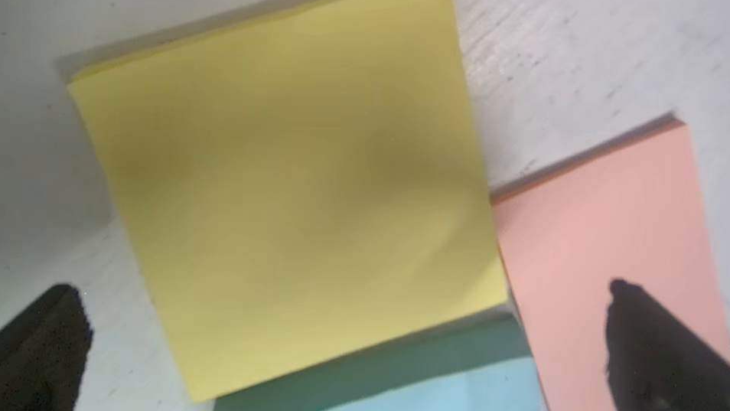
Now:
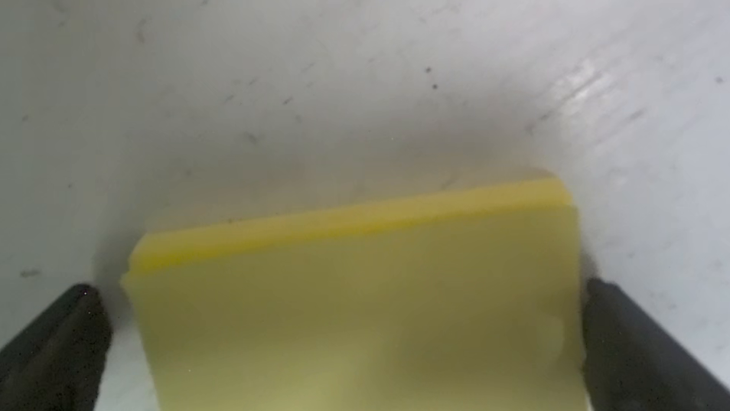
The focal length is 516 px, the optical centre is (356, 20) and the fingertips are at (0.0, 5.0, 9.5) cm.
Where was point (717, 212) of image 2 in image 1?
out of view
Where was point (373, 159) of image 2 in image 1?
out of view
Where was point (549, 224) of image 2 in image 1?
out of view
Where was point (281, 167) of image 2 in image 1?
out of view
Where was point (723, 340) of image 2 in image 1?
[579, 85]
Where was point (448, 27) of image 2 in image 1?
out of view
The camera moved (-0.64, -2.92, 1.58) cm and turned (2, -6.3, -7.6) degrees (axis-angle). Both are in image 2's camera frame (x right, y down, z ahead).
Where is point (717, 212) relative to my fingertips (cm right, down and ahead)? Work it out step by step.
Match in image 1: out of view, so can't triangulate
Depth ≈ 8.9 cm
Right of the camera ≈ 6.2 cm
Down from the camera ≈ 3.1 cm
From the fingertips = (right, down, depth) - fingertips = (6.2, 3.1, 8.9) - (0.0, 5.0, 9.5) = (6.2, -1.9, -0.6) cm
Between the fingers? no
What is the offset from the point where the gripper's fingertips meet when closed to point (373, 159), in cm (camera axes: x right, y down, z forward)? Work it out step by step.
Match in image 1: out of view, so can't triangulate
Depth ≈ 8.8 cm
Right of the camera ≈ 0.3 cm
Down from the camera ≈ 2.2 cm
From the fingertips = (right, down, depth) - fingertips = (0.3, 2.2, 8.8) - (0.0, 5.0, 9.5) = (0.3, -2.8, -0.7) cm
Between the fingers? no
